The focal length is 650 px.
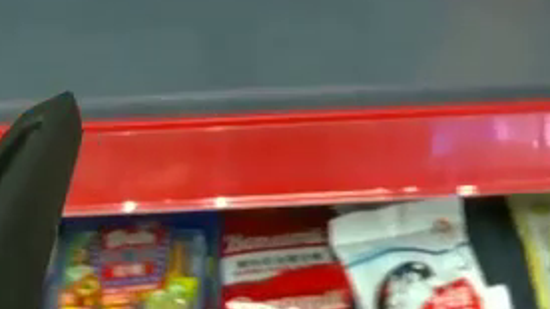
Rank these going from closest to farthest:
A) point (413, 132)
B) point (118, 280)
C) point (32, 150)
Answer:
point (32, 150), point (413, 132), point (118, 280)

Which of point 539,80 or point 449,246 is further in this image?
point 449,246

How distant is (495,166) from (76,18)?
0.209 meters

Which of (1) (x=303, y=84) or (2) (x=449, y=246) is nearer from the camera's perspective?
(1) (x=303, y=84)

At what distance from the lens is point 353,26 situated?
309 mm

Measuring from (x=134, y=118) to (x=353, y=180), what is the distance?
3.76 inches

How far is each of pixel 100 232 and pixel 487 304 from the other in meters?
0.393

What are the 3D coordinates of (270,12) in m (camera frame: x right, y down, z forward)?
(-0.002, -0.069, 0.320)

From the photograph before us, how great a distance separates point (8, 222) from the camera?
9.5 cm

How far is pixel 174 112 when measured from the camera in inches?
10.92

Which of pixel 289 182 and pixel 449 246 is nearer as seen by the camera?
pixel 289 182

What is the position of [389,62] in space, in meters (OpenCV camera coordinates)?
(0.051, -0.040, 0.289)

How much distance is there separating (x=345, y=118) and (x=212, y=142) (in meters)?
0.055

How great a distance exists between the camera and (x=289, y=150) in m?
0.270

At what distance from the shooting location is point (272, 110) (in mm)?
274

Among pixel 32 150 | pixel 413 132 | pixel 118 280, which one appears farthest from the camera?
pixel 118 280

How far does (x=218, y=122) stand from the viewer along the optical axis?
0.873 ft

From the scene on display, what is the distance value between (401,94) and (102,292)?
45.7 centimetres

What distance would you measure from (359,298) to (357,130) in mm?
389

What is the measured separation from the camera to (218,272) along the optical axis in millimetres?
675

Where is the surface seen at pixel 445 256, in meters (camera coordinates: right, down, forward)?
(0.169, 0.101, 0.648)

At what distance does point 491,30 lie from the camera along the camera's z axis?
30.3 centimetres

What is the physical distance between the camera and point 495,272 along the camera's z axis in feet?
2.247
